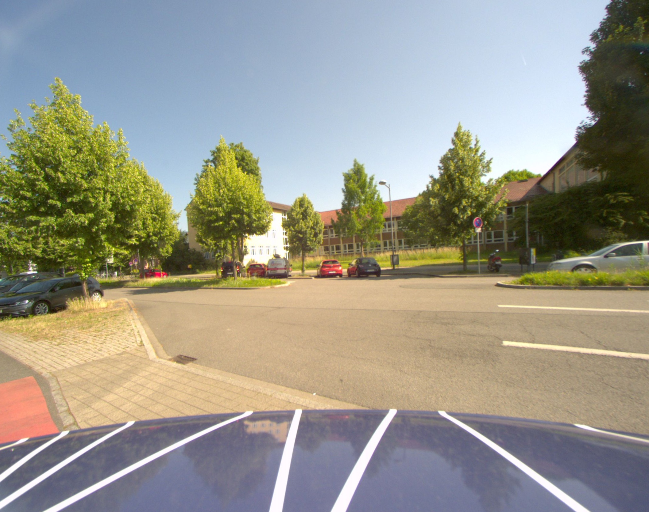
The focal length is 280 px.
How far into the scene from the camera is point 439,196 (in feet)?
57.7

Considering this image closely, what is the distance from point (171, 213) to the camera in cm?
2383

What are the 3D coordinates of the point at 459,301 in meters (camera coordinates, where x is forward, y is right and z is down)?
(8.73, 3.99, 1.40)

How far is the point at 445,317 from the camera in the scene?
274 inches

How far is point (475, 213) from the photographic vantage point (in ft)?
55.8

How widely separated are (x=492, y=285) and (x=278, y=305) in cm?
858

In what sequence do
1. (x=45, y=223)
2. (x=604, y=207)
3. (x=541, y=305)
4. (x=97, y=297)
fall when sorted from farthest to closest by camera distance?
(x=604, y=207) > (x=97, y=297) > (x=45, y=223) > (x=541, y=305)

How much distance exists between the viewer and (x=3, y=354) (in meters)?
5.42

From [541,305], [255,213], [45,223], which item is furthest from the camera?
[255,213]

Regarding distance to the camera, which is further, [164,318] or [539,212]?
[539,212]

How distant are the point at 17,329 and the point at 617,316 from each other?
15581 millimetres

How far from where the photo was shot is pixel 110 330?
274 inches

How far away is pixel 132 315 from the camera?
9.26m

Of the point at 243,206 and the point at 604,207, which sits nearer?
the point at 243,206

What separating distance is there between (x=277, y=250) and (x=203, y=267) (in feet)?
62.8

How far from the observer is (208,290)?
52.0 feet

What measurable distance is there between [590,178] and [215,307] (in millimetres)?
39498

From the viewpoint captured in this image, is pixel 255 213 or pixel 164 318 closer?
pixel 164 318

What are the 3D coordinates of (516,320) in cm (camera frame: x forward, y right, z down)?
(637, 408, 142)

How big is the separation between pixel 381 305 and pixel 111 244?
35.3ft

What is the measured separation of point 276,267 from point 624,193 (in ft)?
89.8

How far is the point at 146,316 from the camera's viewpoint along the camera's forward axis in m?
9.26

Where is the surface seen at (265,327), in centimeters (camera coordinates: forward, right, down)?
(706, -156, 187)
